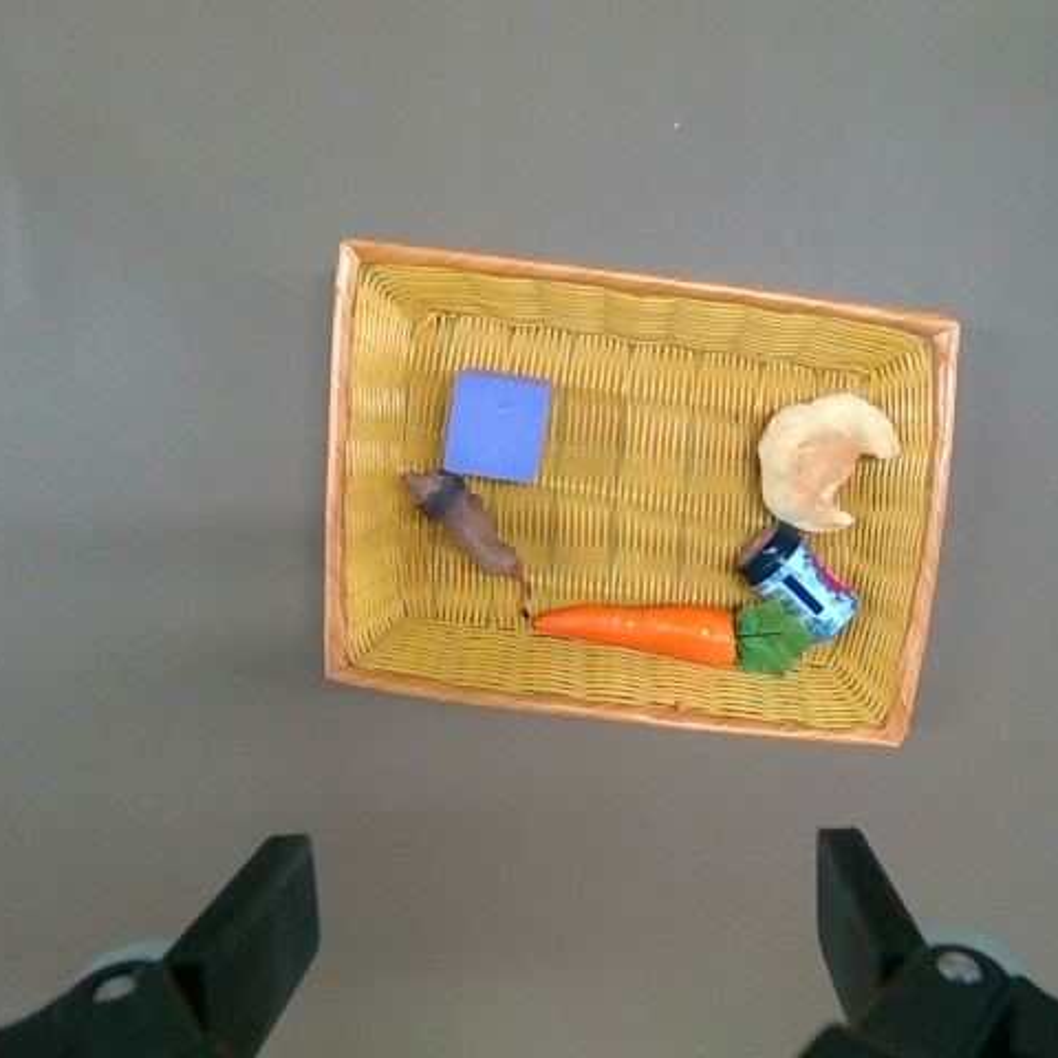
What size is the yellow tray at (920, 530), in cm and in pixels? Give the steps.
Real span ≈ 39.4 cm
Edge pixels: (326, 460), (943, 537)
Span in the image = √((943 − 326)² + (537 − 460)²) = 622 px
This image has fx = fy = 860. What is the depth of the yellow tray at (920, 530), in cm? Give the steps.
Depth = focal length × real span / span in the image = 860 × 39.4 / 622 = 54.5 cm
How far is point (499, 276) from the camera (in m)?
0.521
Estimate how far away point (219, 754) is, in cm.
62.1
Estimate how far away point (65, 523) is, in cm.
59.9
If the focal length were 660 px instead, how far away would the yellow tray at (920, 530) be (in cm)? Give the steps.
Depth = focal length × real span / span in the image = 660 × 39.4 / 622 = 41.8 cm
